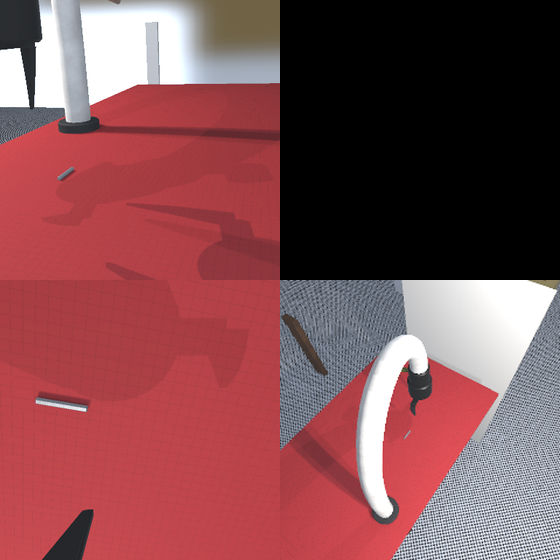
Say whether pixel 222,541 sits closer to the lens than pixel 49,285 does. Format: JSON
Answer:
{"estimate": false}
Tell me the distance from the viewpoint to pixel 51,399. Report lengths in meters. Format: JSON
Answer:
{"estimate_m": 0.244}
How far is pixel 55,512 from where the picture was taken? Report lengths in meters. Format: JSON
Answer:
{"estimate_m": 0.297}
quick q: pixel 182,470 under 0.1 m from the cam? Format: JSON
Answer:
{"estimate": false}
Compute the depth of pixel 44,385 in camera coordinates. Report lengths in meters. Format: JSON
Answer:
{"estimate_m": 0.242}
Based on this photo, what's the distance between pixel 44,385 and pixel 55,512? Report lengths in meters. Format: JSON
Answer:
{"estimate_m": 0.134}
